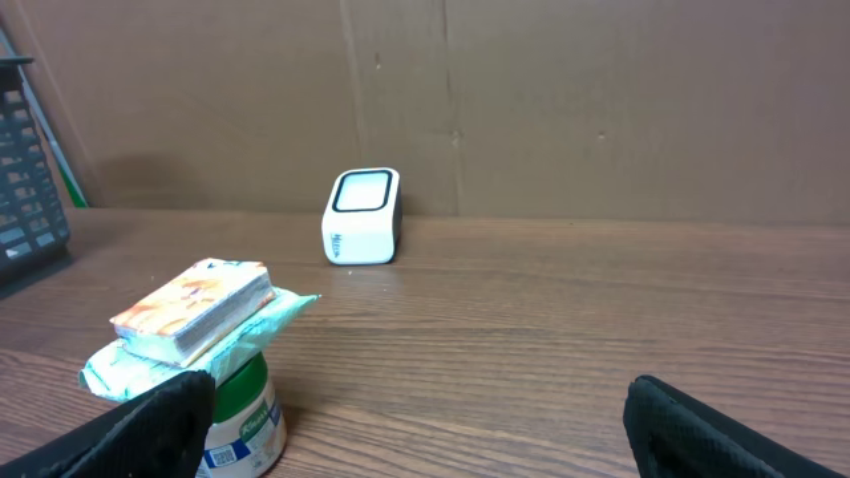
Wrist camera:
the teal packet at 120,376 distance along gripper axis (cm): 10.6
side offset the teal packet at 120,376 (cm; positive means left): +16.3
